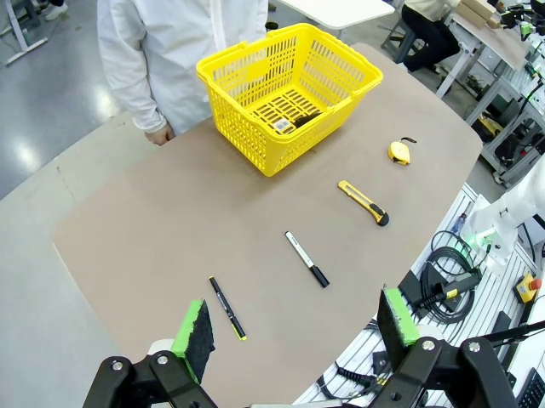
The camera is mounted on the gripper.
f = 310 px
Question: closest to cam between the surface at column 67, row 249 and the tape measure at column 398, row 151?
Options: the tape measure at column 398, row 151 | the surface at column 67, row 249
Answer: the surface at column 67, row 249

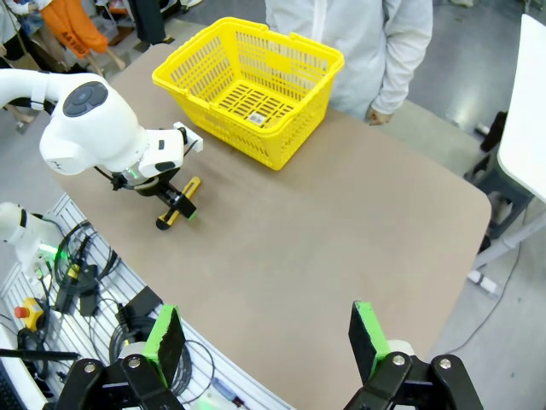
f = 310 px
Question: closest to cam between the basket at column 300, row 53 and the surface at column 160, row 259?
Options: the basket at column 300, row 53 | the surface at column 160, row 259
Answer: the basket at column 300, row 53

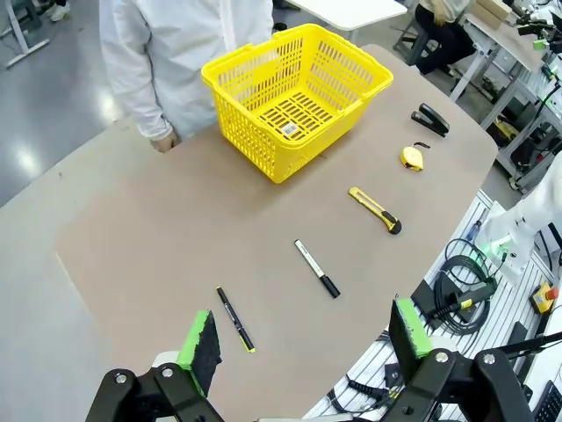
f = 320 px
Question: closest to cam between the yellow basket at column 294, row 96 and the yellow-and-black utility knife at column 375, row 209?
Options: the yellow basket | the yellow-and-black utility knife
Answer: the yellow-and-black utility knife

